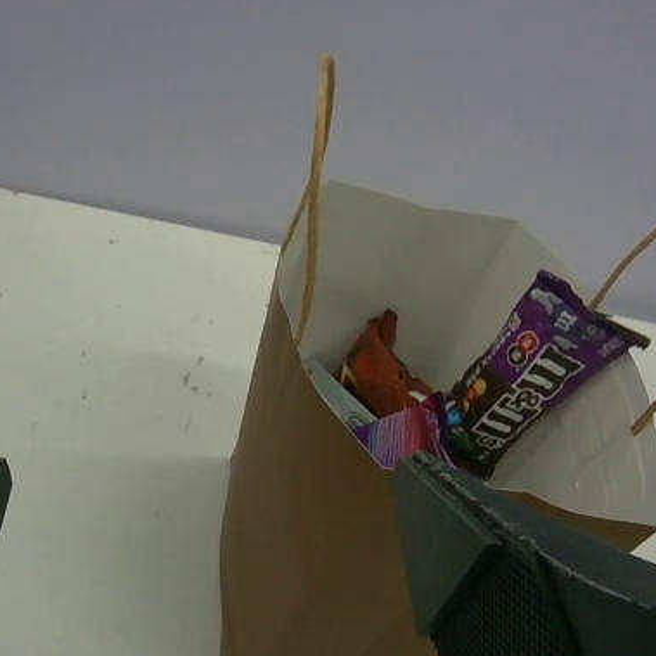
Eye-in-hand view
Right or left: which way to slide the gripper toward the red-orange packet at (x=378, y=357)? Right, as far as I can tell.
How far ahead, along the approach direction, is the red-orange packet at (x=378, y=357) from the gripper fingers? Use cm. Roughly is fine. That'd be 21 cm.
